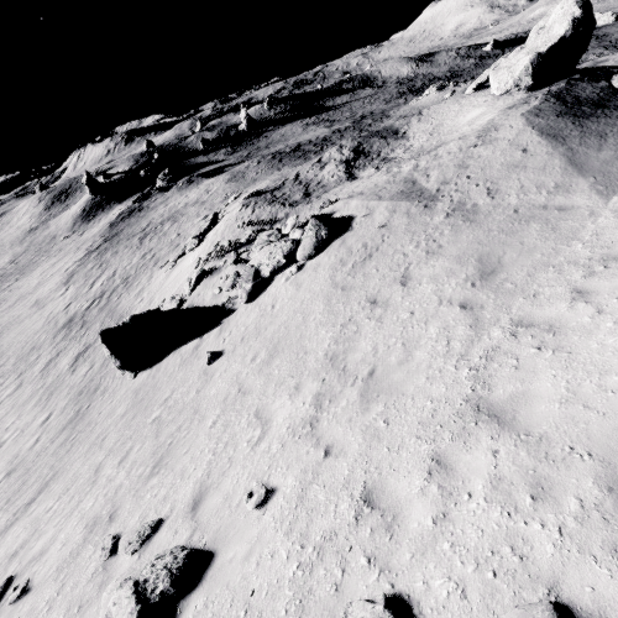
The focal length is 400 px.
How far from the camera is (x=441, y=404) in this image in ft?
21.8

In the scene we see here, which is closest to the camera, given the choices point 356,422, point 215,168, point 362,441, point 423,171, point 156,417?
point 362,441

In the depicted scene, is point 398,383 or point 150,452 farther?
point 150,452

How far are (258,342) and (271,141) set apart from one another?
230 ft

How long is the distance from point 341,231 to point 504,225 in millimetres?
5877

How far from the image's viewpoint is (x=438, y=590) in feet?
14.2

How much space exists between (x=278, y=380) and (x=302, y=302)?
336 centimetres

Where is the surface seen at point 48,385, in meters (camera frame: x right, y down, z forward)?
(-14.80, 4.29, 22.22)

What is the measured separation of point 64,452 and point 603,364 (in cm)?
1643

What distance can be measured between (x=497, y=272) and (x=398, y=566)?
6514 mm

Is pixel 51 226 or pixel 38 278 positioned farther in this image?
pixel 51 226

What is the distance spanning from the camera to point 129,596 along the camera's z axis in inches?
253

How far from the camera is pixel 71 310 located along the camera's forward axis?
31759 millimetres

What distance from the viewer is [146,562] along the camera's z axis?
713cm

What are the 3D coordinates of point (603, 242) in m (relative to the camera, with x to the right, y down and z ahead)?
(5.93, -1.34, 8.09)

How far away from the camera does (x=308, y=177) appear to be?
2581 centimetres

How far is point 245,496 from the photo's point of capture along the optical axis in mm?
7216

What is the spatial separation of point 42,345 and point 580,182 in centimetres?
3279

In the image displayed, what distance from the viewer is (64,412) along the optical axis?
18016mm

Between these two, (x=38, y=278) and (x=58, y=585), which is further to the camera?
(x=38, y=278)

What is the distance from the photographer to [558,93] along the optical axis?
1460 centimetres

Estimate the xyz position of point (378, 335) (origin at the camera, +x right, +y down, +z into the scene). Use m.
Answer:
(1.63, 0.61, 9.34)

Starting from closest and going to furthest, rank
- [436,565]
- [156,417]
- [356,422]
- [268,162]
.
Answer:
[436,565] < [356,422] < [156,417] < [268,162]
